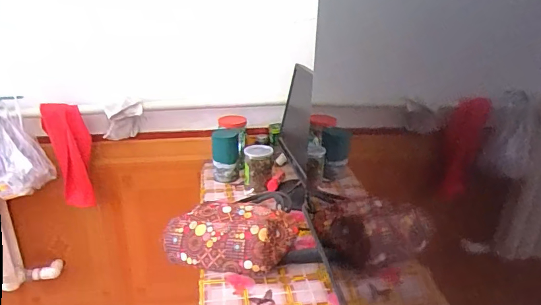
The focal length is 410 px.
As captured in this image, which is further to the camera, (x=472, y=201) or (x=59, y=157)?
(x=472, y=201)

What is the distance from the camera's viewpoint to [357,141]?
158.2cm

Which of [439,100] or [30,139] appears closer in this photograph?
[30,139]

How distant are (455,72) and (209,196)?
2.971 ft

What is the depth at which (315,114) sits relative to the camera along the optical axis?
146.6cm

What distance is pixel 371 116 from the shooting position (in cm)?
150.9

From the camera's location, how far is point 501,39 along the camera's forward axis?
1.31m

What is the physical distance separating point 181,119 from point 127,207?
422 millimetres

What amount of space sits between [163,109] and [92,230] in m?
0.50

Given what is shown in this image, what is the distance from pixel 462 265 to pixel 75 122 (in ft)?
5.46

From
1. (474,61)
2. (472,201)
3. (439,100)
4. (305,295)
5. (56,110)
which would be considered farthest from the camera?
(472,201)

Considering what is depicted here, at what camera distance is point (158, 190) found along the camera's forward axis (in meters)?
1.50

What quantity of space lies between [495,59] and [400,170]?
1.747 ft

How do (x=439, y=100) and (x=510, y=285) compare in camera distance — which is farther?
(x=510, y=285)

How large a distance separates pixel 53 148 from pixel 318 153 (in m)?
0.85

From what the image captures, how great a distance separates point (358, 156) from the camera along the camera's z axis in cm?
160.4

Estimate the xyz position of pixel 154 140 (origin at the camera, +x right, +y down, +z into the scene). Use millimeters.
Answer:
(-403, -40, 1420)

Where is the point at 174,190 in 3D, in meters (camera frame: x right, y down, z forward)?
(-0.351, 0.139, 1.502)

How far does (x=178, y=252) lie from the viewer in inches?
36.39

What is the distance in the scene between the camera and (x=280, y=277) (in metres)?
0.90

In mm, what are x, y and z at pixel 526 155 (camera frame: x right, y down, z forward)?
(991, 12, 1590)

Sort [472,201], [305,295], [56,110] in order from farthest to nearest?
[472,201]
[56,110]
[305,295]

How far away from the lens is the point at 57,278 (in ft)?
5.08
